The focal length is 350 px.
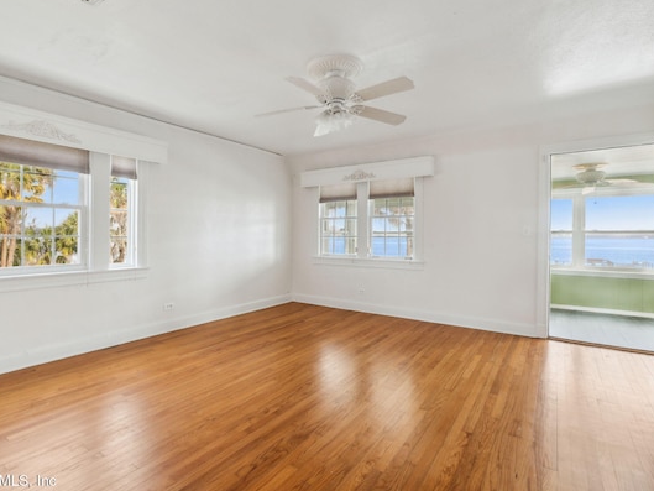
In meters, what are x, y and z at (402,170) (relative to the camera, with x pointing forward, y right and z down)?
(5.17, 1.11, -1.13)

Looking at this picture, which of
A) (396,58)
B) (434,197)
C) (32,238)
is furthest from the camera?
(434,197)

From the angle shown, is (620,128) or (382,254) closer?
(620,128)

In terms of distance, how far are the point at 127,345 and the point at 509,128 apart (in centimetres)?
530

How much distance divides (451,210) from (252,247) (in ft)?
10.2

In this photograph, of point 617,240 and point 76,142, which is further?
point 617,240

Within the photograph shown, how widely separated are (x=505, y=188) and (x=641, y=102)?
1.49m

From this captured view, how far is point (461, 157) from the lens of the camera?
482 centimetres

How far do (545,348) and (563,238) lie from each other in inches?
138

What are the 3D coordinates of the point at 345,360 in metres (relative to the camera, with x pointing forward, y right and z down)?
(3.49, 0.18, 1.15)

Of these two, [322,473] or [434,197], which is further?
[434,197]

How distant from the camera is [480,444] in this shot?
2.13 meters

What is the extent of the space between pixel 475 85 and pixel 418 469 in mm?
3170

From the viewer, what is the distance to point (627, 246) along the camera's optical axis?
605 centimetres

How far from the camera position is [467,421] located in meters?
2.40

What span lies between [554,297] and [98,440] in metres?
7.06

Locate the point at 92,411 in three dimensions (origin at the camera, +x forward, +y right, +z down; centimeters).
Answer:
(241, -167, 117)

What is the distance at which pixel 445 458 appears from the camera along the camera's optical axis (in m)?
2.00

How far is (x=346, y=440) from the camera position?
84.1 inches

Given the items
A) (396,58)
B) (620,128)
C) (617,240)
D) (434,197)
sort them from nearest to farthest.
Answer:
(396,58), (620,128), (434,197), (617,240)

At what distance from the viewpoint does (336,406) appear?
257 cm

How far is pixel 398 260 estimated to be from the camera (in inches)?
210

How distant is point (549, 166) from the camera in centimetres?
426
